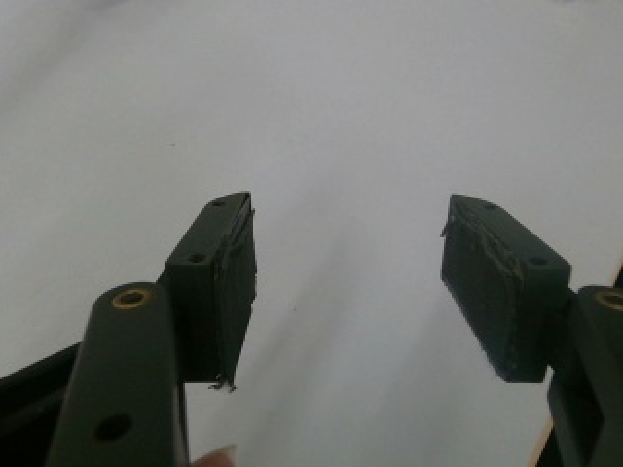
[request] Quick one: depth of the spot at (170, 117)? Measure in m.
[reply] Its depth is about 0.184 m.
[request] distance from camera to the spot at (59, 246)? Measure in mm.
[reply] Around 164 mm.
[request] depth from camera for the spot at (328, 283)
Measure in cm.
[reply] I'd estimate 16.5 cm.
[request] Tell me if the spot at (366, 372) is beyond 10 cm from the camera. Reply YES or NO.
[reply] YES.
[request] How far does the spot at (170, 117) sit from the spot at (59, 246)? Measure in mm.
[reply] roughly 68 mm
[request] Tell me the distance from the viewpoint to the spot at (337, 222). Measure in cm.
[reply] Maybe 17.3 cm.
